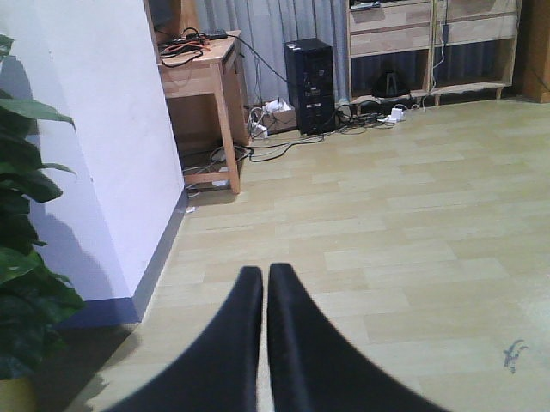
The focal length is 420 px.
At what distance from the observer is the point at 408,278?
1500 mm

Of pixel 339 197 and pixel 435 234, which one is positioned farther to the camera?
pixel 339 197

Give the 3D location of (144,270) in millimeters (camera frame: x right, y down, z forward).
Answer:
(-441, 304, 1560)

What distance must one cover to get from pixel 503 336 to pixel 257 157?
1814 millimetres

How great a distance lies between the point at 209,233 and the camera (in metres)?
1.96

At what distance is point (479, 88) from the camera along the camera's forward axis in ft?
10.43

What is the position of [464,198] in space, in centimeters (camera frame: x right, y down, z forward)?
(91.0, 4.9, 195.7)

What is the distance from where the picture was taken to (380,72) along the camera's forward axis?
3.45m

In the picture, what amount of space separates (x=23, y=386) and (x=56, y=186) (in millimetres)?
545

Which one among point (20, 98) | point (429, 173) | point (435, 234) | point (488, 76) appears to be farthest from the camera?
point (488, 76)

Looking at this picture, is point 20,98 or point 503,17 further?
point 503,17

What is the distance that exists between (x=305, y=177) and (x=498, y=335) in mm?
1331

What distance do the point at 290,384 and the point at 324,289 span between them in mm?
1489

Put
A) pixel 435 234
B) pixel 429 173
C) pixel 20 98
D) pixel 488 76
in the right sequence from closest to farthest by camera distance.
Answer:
pixel 20 98 < pixel 435 234 < pixel 429 173 < pixel 488 76

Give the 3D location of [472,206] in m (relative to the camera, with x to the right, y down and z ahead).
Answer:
(0.910, 0.081, 1.884)

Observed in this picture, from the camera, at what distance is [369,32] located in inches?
118.21

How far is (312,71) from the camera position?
9.250 feet

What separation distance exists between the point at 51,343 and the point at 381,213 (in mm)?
1395

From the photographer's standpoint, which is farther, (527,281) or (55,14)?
(527,281)

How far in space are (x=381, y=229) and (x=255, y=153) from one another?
1235 millimetres

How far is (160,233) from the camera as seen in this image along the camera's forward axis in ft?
5.81

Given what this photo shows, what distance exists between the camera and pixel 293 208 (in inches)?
81.69

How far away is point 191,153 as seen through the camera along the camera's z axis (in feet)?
9.71
